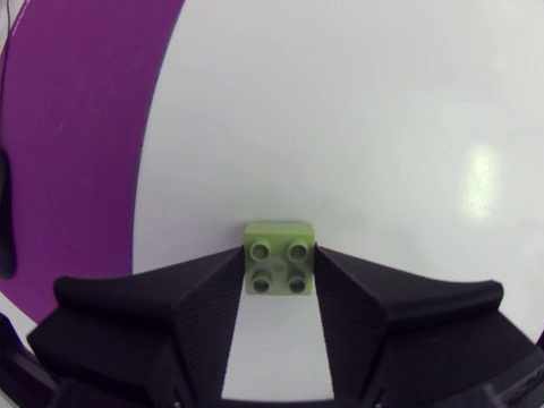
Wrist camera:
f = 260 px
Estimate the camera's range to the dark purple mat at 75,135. The depth is 13.0 centimeters.
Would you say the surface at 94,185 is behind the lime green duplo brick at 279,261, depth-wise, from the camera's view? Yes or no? Yes
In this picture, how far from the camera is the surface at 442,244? It's 13.3 centimeters away.
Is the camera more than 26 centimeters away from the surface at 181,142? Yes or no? No
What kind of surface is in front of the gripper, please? A smooth, glossy white surface
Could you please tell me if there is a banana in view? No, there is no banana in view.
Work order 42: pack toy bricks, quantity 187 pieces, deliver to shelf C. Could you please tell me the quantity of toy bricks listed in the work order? 187 pieces
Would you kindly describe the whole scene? Two black gripper fingers are positioned on either side of a small green toy brick with four studs. Behind it is a shiny white surface with a bright reflection, and a purple area with a curved edge is on the left. Part of a dark object is visible at the left edge.
